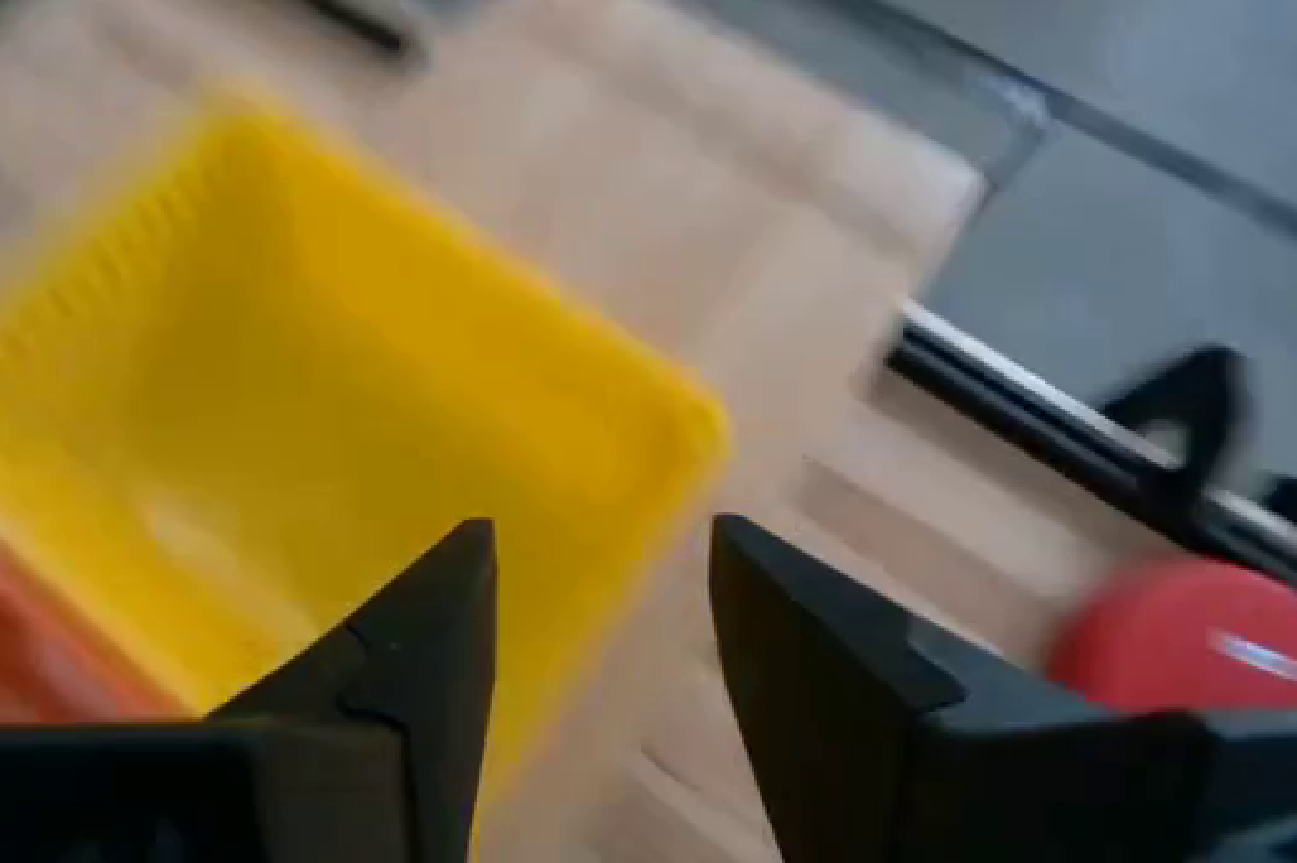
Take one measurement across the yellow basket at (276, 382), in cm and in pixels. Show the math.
True size ≈ 15.5 cm
Edges: (36, 269), (595, 646)
Size in the image = √((595 − 36)² + (646 − 269)²) = 674 px
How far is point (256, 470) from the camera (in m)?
0.238
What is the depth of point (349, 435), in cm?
24.6
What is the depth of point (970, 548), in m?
0.394
